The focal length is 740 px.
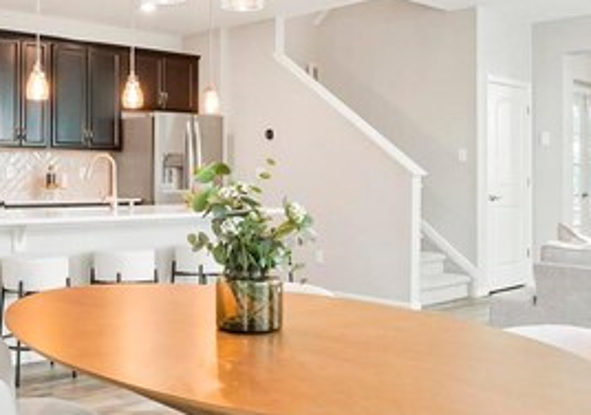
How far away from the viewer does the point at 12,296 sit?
4146mm

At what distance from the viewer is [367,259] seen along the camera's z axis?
6463 mm

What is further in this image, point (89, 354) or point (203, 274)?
point (203, 274)

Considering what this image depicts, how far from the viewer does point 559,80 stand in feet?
25.1

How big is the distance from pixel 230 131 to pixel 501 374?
6.03 meters

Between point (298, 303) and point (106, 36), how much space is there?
5414 millimetres

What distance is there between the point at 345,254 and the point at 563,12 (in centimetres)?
304

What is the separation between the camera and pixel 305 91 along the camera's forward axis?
6814 mm

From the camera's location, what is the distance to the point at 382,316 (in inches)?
85.4

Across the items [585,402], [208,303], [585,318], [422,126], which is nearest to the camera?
[585,402]

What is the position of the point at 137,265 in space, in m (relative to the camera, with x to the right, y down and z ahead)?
(-0.94, 0.34, 4.28)

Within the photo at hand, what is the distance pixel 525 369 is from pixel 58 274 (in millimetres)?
2926

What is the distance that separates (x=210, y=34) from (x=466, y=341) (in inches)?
233

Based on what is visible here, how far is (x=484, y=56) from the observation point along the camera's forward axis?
22.8 feet

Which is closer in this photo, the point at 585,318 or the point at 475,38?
the point at 585,318

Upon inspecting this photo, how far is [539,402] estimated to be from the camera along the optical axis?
4.65ft

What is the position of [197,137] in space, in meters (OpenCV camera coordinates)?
(-0.97, -0.67, 7.07)

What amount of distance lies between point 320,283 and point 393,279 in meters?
0.76

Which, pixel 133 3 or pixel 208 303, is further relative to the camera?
pixel 133 3

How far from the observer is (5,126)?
6245 mm

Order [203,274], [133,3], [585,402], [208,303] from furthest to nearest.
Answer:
[133,3] > [203,274] > [208,303] > [585,402]

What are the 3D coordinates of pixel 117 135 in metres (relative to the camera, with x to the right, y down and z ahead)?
(-1.75, -0.70, 7.06)

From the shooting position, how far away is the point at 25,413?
195 cm
